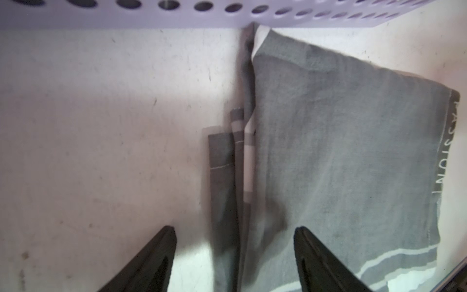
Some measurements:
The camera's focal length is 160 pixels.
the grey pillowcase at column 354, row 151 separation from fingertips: 10.1cm
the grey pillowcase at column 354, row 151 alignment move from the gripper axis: right: 8.7cm; up: 3.0cm
